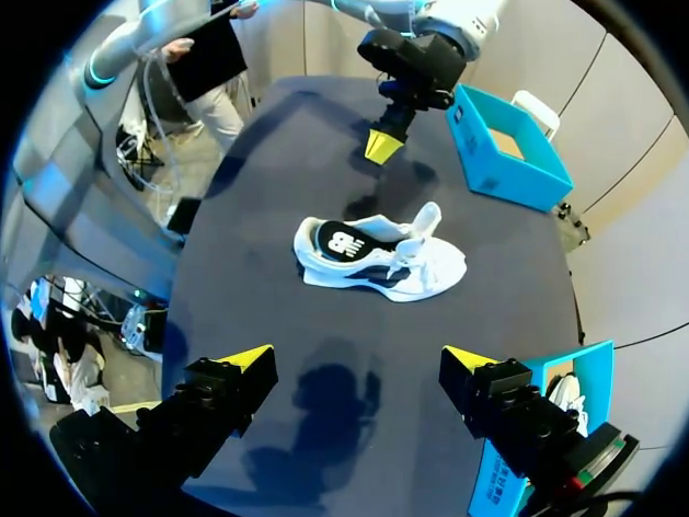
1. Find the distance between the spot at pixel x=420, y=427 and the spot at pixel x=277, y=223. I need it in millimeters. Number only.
462
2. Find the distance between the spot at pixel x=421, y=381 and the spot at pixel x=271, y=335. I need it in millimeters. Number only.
265
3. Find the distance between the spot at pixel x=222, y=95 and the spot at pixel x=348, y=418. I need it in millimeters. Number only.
1263
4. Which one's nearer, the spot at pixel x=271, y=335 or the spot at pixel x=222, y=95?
spot at pixel x=271, y=335
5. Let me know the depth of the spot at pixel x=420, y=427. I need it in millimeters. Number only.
298
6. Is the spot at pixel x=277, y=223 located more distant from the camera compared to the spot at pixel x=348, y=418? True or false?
true
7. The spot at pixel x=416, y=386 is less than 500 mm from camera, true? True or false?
true
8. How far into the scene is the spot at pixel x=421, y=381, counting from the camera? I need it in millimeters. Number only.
332
